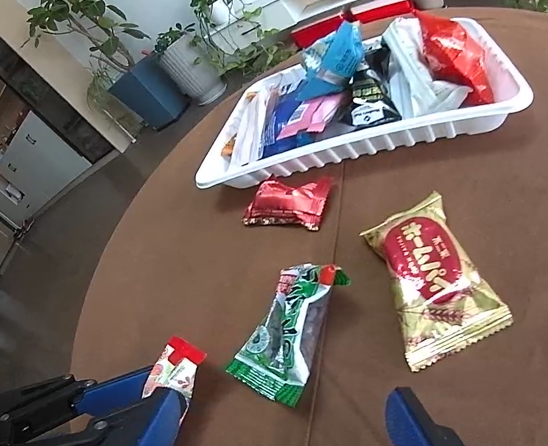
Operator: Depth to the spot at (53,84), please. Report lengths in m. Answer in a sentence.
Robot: In this image, the depth of the spot at (53,84) is roughly 2.367 m.
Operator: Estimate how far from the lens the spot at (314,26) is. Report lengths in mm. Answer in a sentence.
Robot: The range from the camera to the spot at (314,26) is 1854 mm.
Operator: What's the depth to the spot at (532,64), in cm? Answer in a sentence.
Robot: The spot at (532,64) has a depth from the camera of 23.1 cm.
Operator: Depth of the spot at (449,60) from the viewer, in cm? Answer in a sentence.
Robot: The z-distance from the camera to the spot at (449,60) is 19.8 cm.
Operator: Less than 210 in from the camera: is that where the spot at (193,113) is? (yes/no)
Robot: Yes
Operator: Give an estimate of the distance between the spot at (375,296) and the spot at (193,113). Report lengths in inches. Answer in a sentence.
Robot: The distance of the spot at (375,296) from the spot at (193,113) is about 95.5 in.
